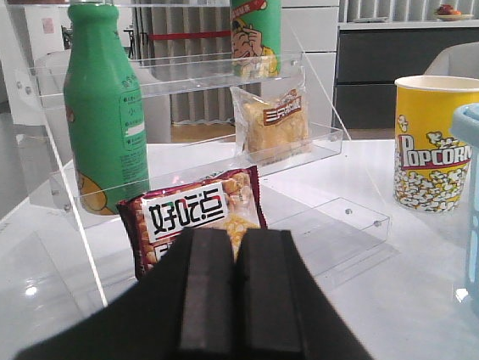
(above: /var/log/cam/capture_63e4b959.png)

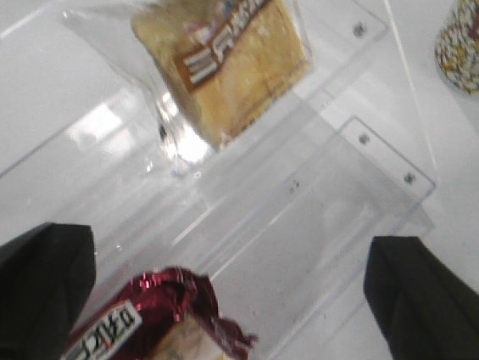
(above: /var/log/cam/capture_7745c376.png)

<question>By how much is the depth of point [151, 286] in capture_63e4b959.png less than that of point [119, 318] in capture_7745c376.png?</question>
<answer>4.1 inches</answer>
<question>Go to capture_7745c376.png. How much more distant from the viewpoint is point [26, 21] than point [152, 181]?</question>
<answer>2.6 inches</answer>
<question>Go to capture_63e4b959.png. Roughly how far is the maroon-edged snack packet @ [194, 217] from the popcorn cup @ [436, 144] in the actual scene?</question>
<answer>14.0 inches</answer>
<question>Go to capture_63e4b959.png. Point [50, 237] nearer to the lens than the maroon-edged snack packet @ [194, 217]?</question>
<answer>no</answer>
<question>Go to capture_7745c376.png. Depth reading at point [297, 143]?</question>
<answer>14.1 inches</answer>
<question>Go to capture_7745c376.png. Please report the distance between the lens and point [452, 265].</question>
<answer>12.5 inches</answer>
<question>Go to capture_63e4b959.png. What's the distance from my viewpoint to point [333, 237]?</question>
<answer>21.1 inches</answer>
